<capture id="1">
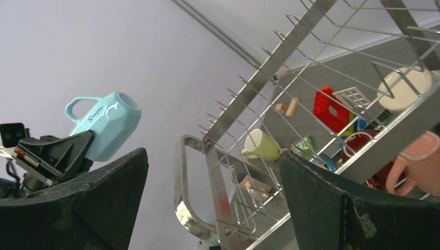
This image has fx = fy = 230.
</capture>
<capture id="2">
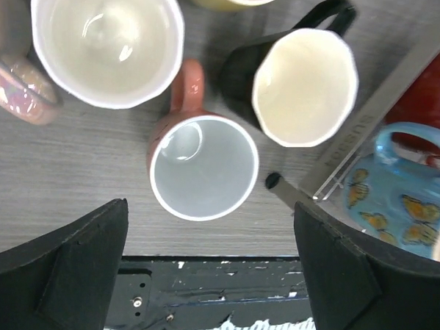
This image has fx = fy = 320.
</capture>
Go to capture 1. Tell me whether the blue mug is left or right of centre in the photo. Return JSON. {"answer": "left"}
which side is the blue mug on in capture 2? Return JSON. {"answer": "right"}
